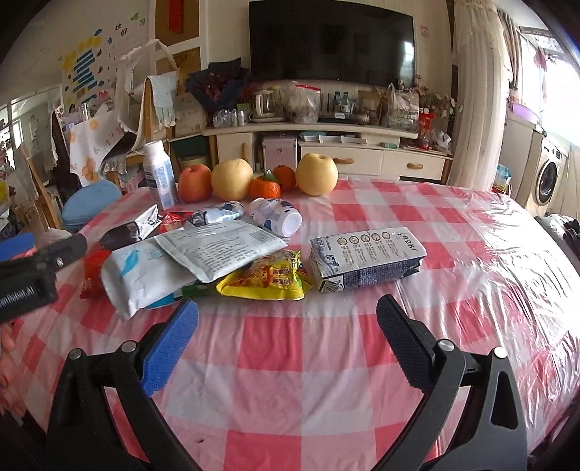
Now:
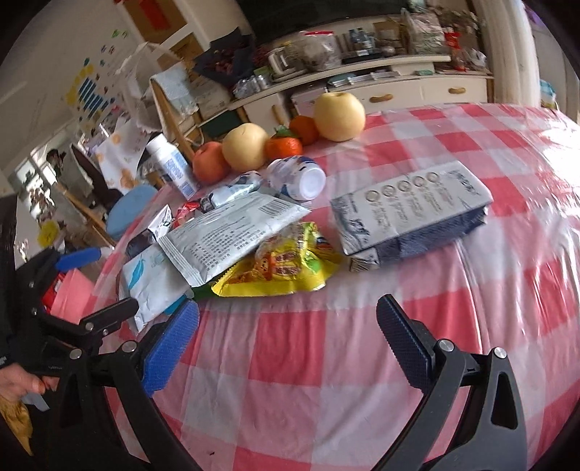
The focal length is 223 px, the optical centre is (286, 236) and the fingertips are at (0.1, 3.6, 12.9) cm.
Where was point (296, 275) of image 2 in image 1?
[287, 285]
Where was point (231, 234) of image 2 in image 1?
[230, 248]
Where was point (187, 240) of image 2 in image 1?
[189, 244]
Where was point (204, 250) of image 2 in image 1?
[208, 255]
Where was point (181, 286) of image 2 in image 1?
[182, 280]
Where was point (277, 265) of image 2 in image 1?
[274, 276]
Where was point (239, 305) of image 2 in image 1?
[226, 308]
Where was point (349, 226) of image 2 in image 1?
[325, 259]
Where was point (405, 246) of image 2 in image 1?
[363, 277]
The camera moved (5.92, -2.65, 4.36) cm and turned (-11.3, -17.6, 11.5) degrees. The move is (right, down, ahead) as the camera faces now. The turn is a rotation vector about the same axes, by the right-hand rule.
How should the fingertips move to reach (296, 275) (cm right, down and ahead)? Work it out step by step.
Match in image 1: (287, 285)
Lens distortion: small
Corrected for the turn = (287, 285) rotated by (11.3, 17.6, -11.5) degrees = (363, 233)
Shift in x = 363 − 296 = 67 px
Pixels from centre = 363 − 286 = 77 px
Depth = (focal length × move right − pixels from centre × move ahead) / shift = (223 × 5.92 − 77 × 4.36) / 67 = (1320.16 − 335.72) / 67 = 984.44 / 67 = 14.7 cm
Right of the camera = (x − centre x) × depth / focal length = (296 − 286) × 14.7 / 223 = 0.7 cm
Down from the camera = (y − centre y) × depth / focal length = (275 − 236) × 14.7 / 223 = 2.6 cm
From the fingertips = (right, down, depth) − fingertips = (0.7, 2.6, 14.7) − (0.1, 3.6, 12.9) = (0.6, -1.0, 1.8) cm
Is that point where the fingertips would close? no
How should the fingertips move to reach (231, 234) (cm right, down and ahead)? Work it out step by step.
Match in image 1: (230, 248)
Lens distortion: small
Corrected for the turn = (230, 248) rotated by (11.3, 17.6, -11.5) degrees = (298, 208)
Shift in x = 298 − 231 = 67 px
Pixels from centre = 298 − 286 = 12 px
Depth = (focal length × move right − pixels from centre × move ahead) / shift = (223 × 5.92 − 12 × 4.36) / 67 = (1320.16 − 52.32) / 67 = 1267.84 / 67 = 18.9 cm
Right of the camera = (x − centre x) × depth / focal length = (231 − 286) × 18.9 / 223 = -4.7 cm
Down from the camera = (y − centre y) × depth / focal length = (234 − 236) × 18.9 / 223 = -0.2 cm
From the fingertips = (right, down, depth) − fingertips = (-4.7, -0.2, 18.9) − (0.1, 3.6, 12.9) = (-4.8, -3.8, 6.0) cm
Is that point where the fingertips would close? no
